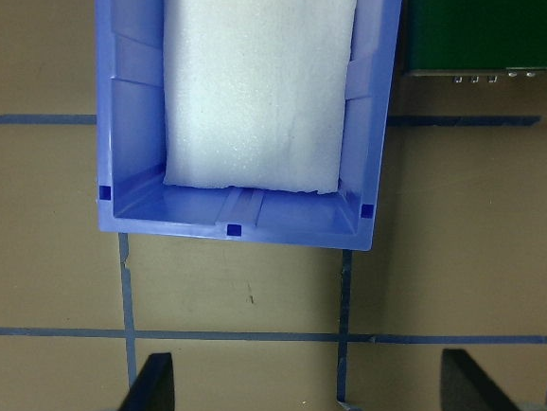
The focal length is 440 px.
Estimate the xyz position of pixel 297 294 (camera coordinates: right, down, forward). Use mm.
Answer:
(26, 96, 477)

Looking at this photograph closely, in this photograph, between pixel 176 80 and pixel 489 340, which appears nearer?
pixel 176 80

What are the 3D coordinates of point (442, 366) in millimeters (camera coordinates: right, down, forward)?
(56, 53, 145)

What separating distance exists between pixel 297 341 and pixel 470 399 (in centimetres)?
38.0

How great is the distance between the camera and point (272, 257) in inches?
18.41

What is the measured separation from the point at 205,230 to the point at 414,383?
0.333 meters

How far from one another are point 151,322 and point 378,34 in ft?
1.221

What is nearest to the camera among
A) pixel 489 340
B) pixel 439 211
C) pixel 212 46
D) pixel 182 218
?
pixel 182 218

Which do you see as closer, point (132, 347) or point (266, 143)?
point (266, 143)

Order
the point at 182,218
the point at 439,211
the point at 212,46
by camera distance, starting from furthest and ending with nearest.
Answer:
the point at 439,211 → the point at 212,46 → the point at 182,218

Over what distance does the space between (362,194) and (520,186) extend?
23.0cm

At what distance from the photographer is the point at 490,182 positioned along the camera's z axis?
1.467ft

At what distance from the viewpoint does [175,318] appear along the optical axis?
485 mm

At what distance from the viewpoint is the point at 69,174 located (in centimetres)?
45.0

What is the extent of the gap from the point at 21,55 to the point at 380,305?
0.446m

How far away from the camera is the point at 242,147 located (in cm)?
40.3

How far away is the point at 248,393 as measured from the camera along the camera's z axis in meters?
0.506

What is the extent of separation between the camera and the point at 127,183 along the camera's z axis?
340 mm

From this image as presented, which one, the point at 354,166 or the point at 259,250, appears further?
the point at 259,250

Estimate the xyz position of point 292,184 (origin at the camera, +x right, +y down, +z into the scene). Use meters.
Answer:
(0.018, -0.020, 0.412)

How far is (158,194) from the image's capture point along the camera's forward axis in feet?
1.270

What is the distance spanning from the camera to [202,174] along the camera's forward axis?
16.08 inches

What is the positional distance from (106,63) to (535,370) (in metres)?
0.535
